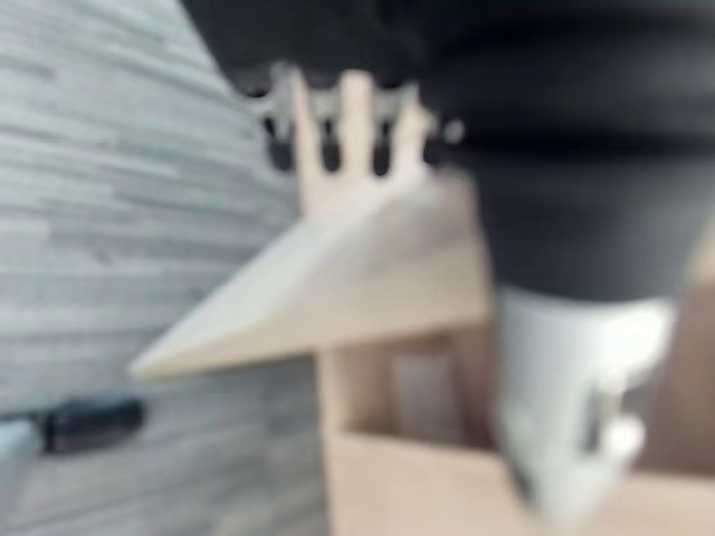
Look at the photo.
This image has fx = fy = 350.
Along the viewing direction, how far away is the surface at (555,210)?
77 millimeters, roughly.
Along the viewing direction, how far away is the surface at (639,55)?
56 millimeters, roughly.
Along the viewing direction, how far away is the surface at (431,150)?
142 millimeters, roughly.
